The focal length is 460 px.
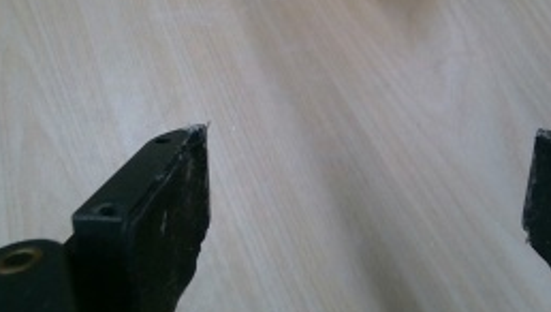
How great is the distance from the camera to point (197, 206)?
3.80 inches

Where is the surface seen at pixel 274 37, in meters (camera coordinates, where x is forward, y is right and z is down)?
(0.206, 0.000, -0.053)

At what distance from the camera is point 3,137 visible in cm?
21.9

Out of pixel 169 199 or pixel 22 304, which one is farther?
pixel 169 199

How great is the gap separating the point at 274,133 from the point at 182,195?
4.32 inches

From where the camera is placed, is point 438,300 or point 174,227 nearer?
point 174,227

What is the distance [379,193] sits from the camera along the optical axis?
18.1 centimetres

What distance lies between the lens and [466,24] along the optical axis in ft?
0.62

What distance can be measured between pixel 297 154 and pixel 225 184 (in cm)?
3.2

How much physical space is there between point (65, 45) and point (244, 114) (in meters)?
0.10

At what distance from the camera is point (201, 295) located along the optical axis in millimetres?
186

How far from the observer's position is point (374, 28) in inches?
7.79

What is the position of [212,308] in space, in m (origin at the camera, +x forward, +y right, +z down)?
(0.184, -0.023, 0.058)

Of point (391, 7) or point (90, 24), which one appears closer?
point (391, 7)

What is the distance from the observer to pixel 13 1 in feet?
0.78

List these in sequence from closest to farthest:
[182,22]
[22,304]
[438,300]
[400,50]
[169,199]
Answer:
1. [22,304]
2. [169,199]
3. [438,300]
4. [400,50]
5. [182,22]

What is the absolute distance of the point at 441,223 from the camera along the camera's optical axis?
17.4 cm

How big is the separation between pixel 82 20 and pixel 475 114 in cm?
18.7

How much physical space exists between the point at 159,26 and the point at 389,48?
0.352 ft

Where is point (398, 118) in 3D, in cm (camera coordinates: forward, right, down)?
(18.7, 5.1, -1.5)

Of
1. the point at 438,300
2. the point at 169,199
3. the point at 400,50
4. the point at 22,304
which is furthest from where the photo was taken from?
the point at 400,50

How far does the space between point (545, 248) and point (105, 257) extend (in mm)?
81

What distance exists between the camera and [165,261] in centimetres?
8.1
